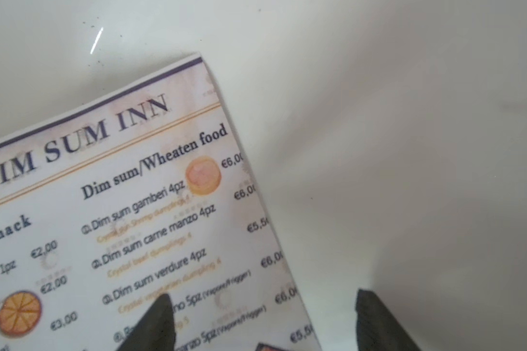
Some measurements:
[request] Determine whether the menu located at 65,242 is within 0.2 metres of the end-effector fingertips.
[reply] yes
